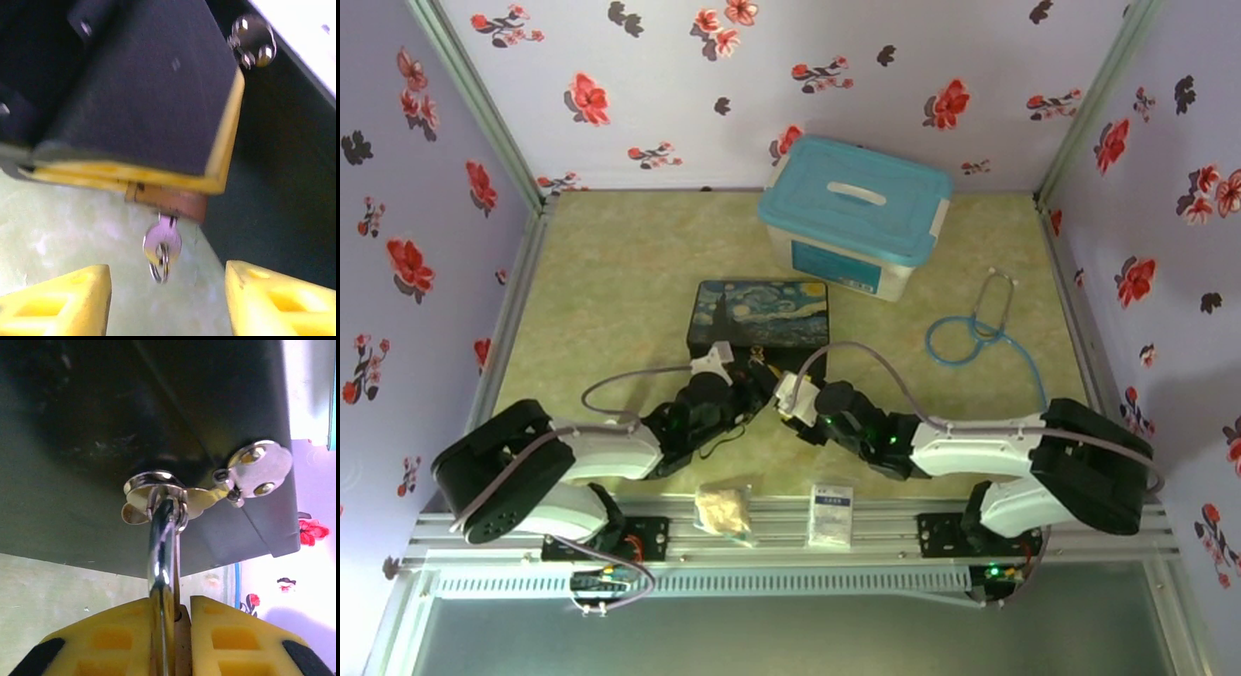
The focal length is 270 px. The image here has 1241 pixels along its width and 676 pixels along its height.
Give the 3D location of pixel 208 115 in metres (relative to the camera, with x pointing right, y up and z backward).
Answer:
(0.009, 0.012, -0.064)

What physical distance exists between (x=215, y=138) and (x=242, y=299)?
43 mm

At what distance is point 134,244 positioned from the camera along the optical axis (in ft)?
0.592

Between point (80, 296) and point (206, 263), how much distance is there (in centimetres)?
13.8

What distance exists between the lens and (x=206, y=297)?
0.594 ft

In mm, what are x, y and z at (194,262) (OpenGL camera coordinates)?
(19, -65, -190)

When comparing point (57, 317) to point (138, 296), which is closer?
point (57, 317)

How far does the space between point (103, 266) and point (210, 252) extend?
12.6 cm

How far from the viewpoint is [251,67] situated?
113 mm

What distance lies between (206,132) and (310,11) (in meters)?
0.614

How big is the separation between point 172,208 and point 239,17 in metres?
0.076

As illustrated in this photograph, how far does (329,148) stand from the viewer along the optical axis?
10.0cm

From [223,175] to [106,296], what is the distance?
0.053 meters

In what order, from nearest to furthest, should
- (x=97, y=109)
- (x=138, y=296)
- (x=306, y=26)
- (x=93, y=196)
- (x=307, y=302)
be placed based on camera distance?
(x=97, y=109)
(x=307, y=302)
(x=138, y=296)
(x=93, y=196)
(x=306, y=26)

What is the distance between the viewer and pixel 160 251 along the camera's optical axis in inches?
3.67

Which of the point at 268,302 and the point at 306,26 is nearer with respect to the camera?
the point at 268,302

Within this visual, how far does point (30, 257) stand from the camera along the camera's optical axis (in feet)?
0.505

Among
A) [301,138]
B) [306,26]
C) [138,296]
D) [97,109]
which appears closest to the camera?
[97,109]

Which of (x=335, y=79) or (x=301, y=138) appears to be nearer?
(x=301, y=138)

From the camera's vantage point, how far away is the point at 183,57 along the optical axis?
0.197 ft

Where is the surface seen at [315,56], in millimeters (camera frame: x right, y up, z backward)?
(235, 177, -436)

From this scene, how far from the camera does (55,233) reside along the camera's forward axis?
16.5 centimetres

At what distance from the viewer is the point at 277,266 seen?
0.440 ft
